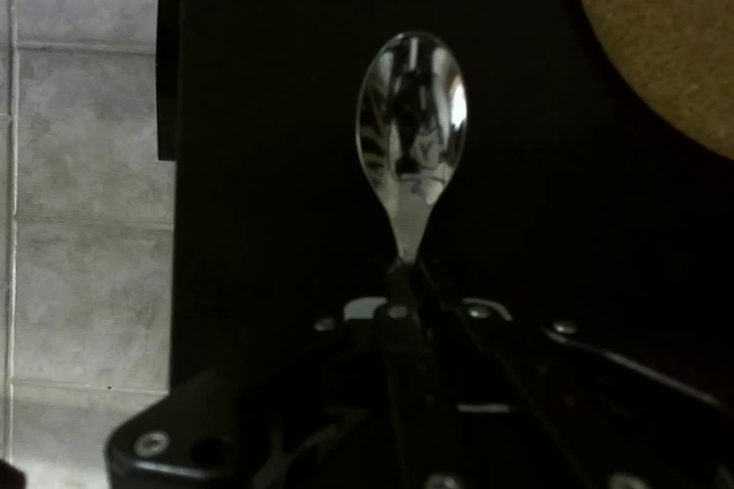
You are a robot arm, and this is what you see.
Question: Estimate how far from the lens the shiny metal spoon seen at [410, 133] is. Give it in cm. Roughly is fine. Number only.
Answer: 17

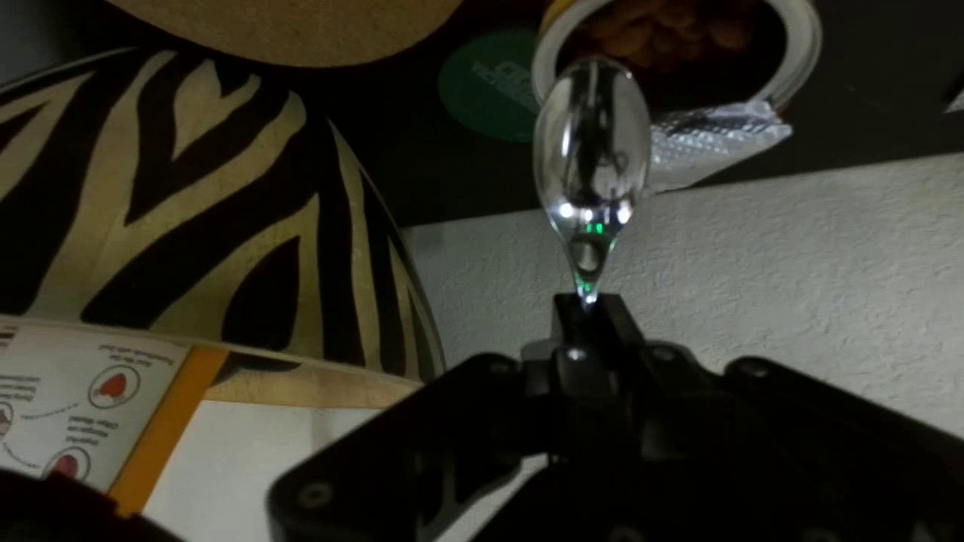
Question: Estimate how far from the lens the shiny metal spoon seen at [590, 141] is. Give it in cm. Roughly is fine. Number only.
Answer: 15

